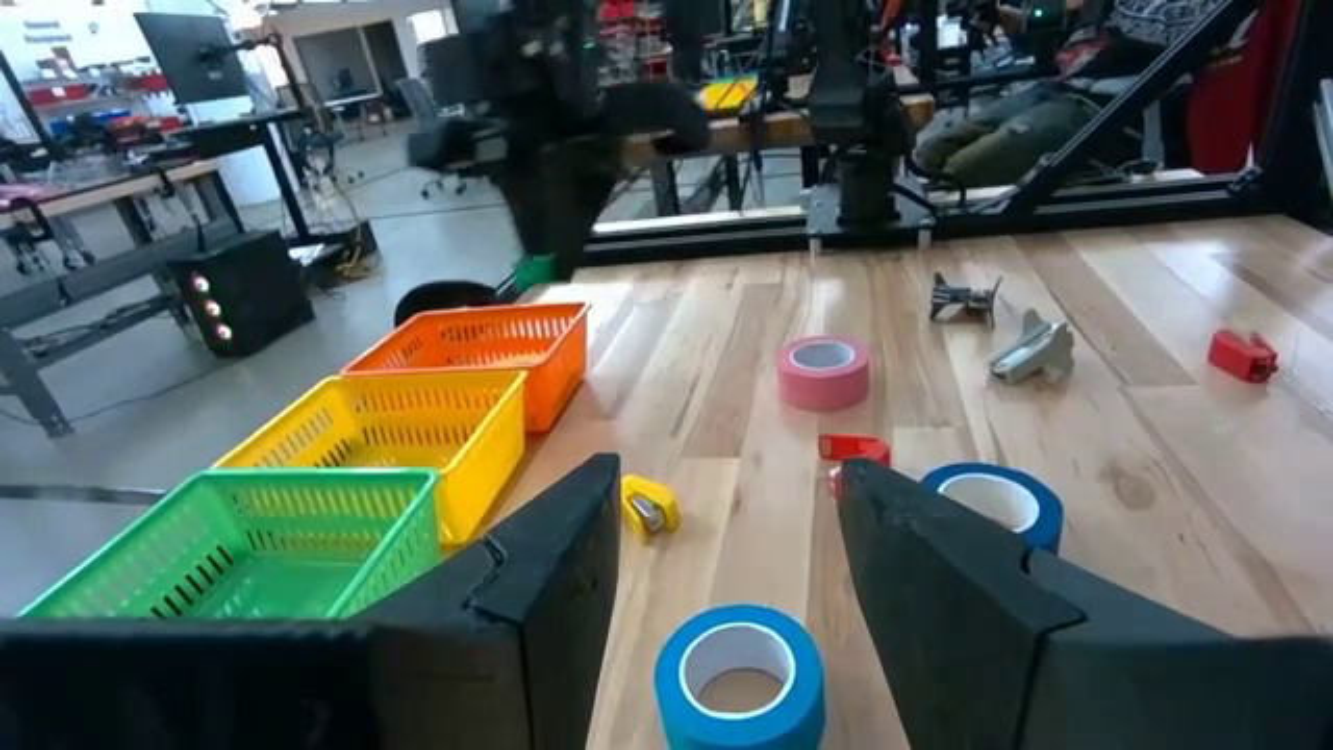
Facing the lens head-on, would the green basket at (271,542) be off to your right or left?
Right.
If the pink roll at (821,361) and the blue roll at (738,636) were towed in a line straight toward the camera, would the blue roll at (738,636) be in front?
Yes.
